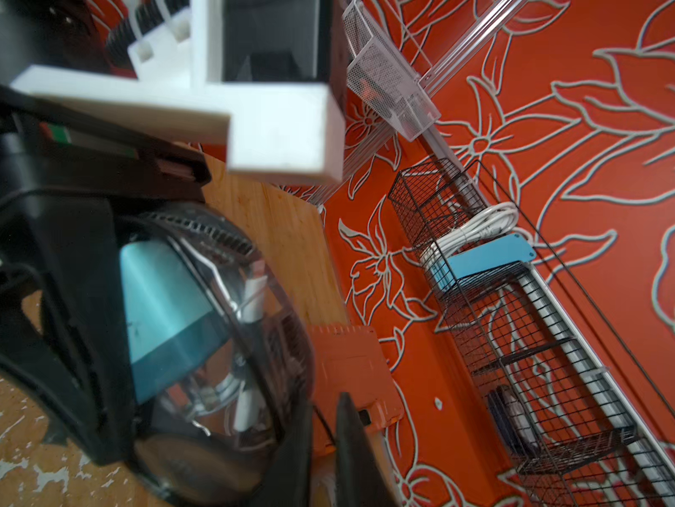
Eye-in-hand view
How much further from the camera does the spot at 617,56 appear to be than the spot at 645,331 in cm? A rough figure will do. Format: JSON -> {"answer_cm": 8}
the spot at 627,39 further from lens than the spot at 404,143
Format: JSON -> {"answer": false}
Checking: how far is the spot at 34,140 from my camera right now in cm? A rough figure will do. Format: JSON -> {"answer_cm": 8}
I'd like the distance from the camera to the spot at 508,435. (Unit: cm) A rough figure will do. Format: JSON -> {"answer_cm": 39}
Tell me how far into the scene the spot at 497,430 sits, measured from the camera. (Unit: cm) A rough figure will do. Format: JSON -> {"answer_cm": 40}
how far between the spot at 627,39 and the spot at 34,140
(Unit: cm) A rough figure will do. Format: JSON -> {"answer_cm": 76}
